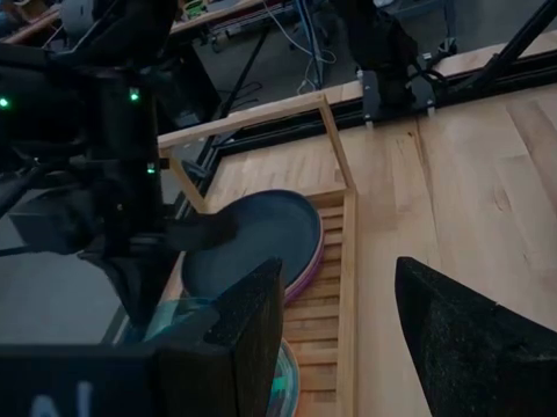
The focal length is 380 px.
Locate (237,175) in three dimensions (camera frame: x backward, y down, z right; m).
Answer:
(-0.721, -0.062, -0.076)

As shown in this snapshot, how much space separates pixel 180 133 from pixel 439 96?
1.409ft

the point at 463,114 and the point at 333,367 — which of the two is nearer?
the point at 333,367

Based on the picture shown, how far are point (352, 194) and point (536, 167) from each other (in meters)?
0.244

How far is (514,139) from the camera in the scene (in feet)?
1.674

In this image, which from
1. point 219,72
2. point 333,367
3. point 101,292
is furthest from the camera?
point 219,72

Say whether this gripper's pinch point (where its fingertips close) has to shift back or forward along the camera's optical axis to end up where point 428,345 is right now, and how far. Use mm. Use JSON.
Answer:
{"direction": "back", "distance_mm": 26}

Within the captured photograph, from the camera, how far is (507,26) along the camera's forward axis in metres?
2.353

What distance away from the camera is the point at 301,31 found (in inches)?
151.86

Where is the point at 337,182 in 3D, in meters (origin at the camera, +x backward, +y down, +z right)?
(-0.590, -0.041, 0.094)

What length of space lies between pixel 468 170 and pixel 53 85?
1.570ft

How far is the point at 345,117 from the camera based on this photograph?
69.9 centimetres

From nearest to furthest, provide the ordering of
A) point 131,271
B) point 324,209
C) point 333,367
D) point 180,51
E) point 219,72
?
point 131,271
point 333,367
point 324,209
point 180,51
point 219,72

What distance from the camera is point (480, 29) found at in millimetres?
2444

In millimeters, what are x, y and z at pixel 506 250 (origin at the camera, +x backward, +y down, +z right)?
(-394, 47, 253)

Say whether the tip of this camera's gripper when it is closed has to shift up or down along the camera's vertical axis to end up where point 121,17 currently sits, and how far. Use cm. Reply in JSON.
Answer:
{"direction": "up", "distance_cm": 15.4}

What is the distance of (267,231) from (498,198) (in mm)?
303

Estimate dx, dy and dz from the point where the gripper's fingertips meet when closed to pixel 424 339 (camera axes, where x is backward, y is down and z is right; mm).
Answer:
(24, 10, 13)

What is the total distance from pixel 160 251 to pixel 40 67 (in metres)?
0.150

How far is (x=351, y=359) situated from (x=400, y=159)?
33.2 centimetres

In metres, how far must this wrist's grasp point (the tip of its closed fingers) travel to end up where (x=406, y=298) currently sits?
0.019

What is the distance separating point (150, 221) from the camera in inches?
12.26

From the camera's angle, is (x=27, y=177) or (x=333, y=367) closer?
(x=27, y=177)

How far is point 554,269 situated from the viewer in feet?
1.177

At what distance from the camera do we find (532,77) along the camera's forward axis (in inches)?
22.55

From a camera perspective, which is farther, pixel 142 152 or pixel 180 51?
pixel 180 51

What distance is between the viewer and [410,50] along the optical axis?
0.594 metres
